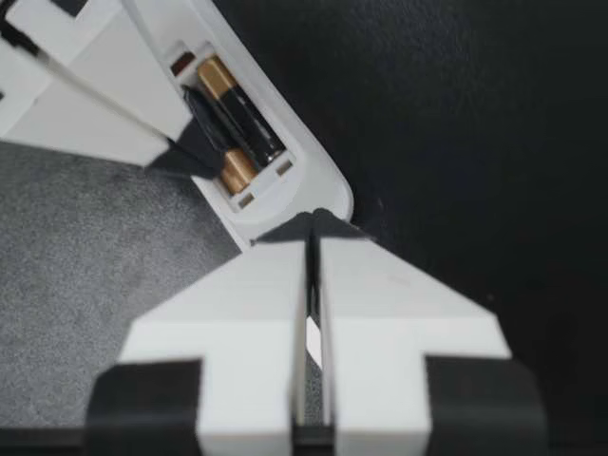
Question: Depth of the spot at pixel (579,28) from the viewer? No need to be exact.
Answer: I'd estimate 9 inches.

Question: Depth of the spot at pixel (581,281) from the viewer? No need to be exact.
Answer: I'd estimate 9 inches.

Question: Depth of the spot at pixel (576,252) from the viewer? No need to be exact.
Answer: I'd estimate 9 inches.

Question: Depth of the spot at pixel (208,168) from the viewer? No need to be exact.
Answer: I'd estimate 8 inches.

Question: Depth of the spot at pixel (559,69) from the viewer? No need to be exact.
Answer: I'd estimate 9 inches.

